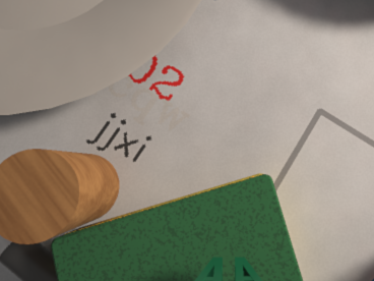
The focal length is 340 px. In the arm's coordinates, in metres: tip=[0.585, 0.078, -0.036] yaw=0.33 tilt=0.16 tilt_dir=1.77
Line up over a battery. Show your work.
Battery: pixel (12, 255)
Going straight down, the gripper lands at: (228, 263)
Offset right in the image ≈ -0.088 m
Offset up in the image ≈ 0.002 m
Image right, in the arm's axes = (cos(yaw), sin(yaw)) = (cos(0.33), sin(0.33)) = (0.946, 0.324)
Image up, in the arm's axes = (-sin(yaw), cos(yaw)) = (-0.324, 0.946)
Move = offset right · image right + offset up · image up = -0.088 · (0.946, 0.324) + 0.002 · (-0.324, 0.946) = (-0.084, -0.027) m
New position = tip + move = (0.585, 0.078) + (-0.084, -0.027) = (0.501, 0.051) m
Distance to move = √((-0.084)² + (-0.027)²) = 0.088 m
Lined up before moving (within 0.02 m)? 0.088 ≥ 0.02, so no
